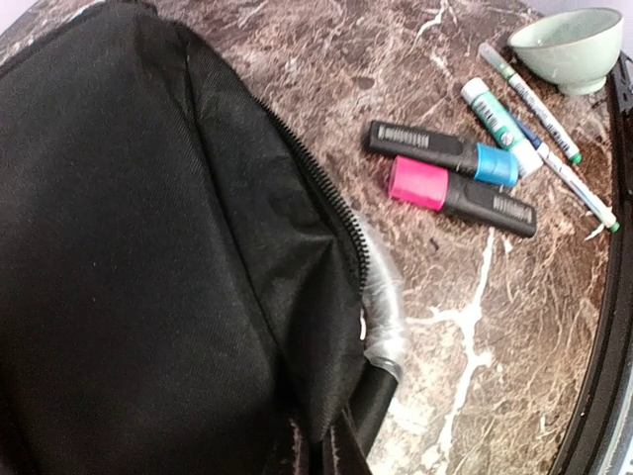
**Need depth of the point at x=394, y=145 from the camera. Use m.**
around 0.201 m

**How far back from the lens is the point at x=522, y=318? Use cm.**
around 18.2 cm

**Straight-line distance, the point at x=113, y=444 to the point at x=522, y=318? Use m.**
around 0.223 m

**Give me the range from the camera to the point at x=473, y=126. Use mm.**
around 225 mm

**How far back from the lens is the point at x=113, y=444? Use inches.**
around 3.2 in

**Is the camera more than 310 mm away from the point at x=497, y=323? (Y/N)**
N

